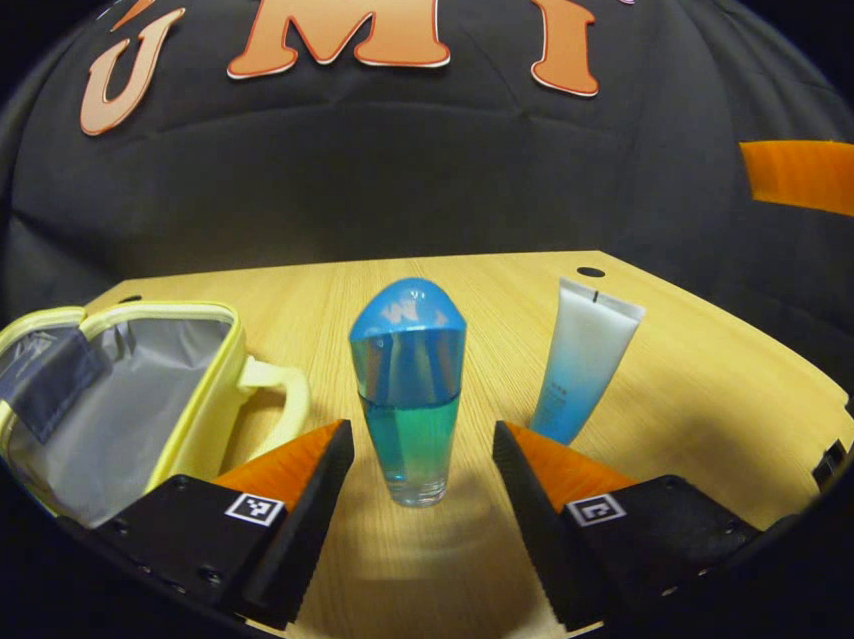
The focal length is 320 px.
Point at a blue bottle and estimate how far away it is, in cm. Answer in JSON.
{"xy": [407, 374], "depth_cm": 9.5}
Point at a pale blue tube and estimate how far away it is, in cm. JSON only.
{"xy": [582, 360], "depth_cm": 14.7}
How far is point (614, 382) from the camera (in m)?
0.25
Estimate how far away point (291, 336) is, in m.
0.35
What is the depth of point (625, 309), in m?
0.13
